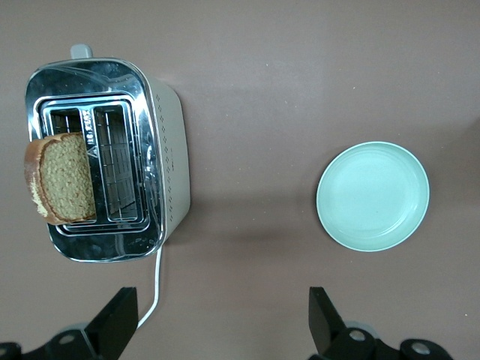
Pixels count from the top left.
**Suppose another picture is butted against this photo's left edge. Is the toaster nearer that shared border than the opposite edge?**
yes

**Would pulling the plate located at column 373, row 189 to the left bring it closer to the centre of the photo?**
yes

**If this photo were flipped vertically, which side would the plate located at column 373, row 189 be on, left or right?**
right

